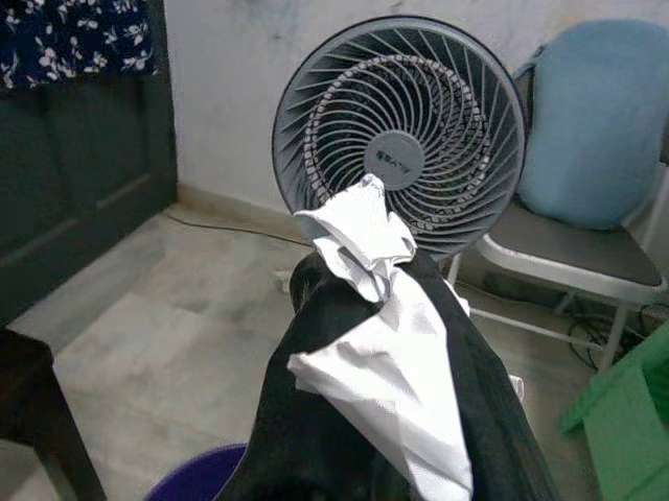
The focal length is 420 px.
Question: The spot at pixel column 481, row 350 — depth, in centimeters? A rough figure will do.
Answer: ~7 cm

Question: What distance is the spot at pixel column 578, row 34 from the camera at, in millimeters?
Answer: ~940 mm

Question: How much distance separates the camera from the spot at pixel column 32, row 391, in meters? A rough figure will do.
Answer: ~0.48 m

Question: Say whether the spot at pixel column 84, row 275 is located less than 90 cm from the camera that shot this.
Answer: nope

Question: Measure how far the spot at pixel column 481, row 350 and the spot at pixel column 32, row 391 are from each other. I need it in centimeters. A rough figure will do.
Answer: ~56 cm

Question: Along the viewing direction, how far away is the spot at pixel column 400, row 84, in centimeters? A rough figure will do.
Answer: ~41 cm

